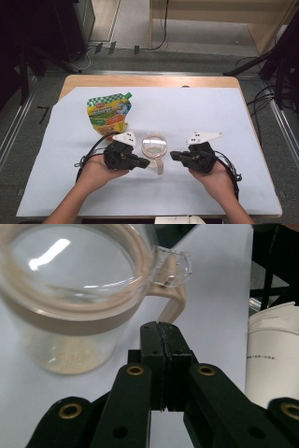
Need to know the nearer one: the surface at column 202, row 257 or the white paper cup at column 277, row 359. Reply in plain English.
The white paper cup at column 277, row 359.
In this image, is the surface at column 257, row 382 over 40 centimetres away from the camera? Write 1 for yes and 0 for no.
0
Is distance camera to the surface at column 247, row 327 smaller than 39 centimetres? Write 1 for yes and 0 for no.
1
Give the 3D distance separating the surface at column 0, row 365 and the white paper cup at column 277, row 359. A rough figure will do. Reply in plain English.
Estimated: 25 centimetres.
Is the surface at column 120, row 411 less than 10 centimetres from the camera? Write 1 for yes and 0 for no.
1
